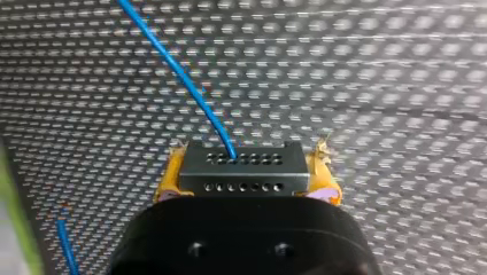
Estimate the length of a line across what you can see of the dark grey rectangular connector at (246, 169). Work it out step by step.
Physical span ≈ 4.3 cm
Endpoints: (180, 169), (307, 169)
Span in pixels = 307 − 180 = 127 px
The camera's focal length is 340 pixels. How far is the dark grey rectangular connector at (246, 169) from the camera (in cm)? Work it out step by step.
Distance = focal length × physical span / span in pixels = 340 × 4.3 / 127 = 11.5 cm
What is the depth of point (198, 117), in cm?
36.7
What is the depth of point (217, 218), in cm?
8.0
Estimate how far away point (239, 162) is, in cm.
12.0
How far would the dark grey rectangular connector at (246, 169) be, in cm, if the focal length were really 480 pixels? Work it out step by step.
Distance = focal length × physical span / span in pixels = 480 × 4.3 / 127 = 16.3 cm
